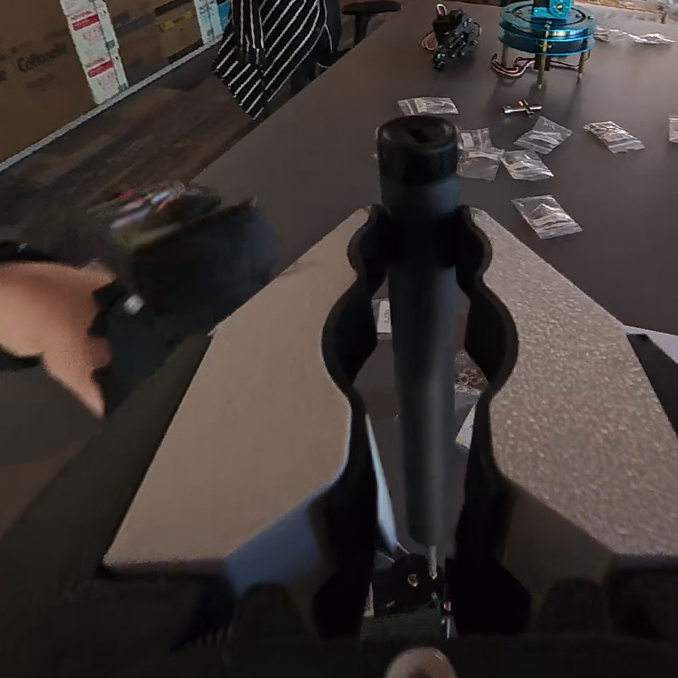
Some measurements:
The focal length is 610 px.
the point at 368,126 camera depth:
643 mm
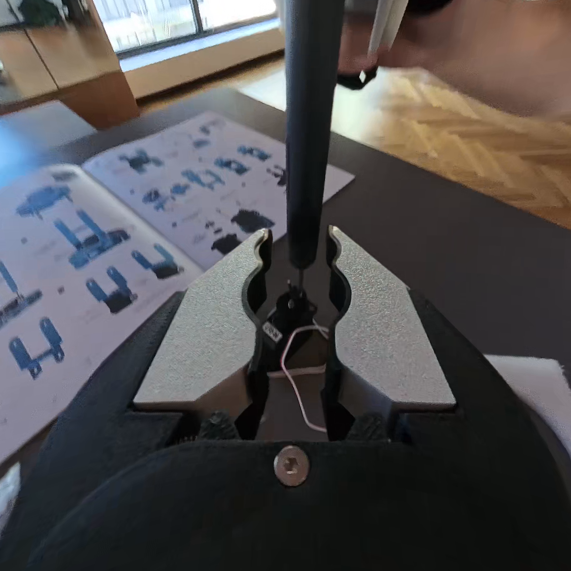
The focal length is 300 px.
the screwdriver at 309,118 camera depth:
95 mm
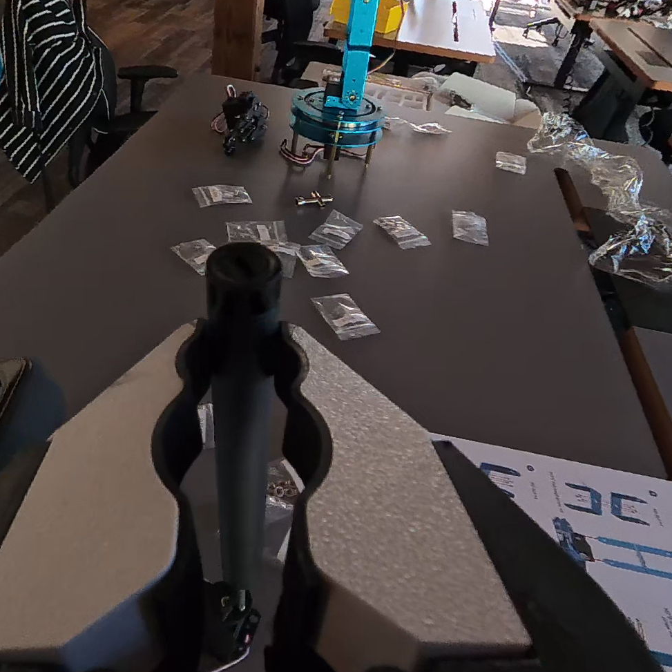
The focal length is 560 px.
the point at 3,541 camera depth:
69 mm
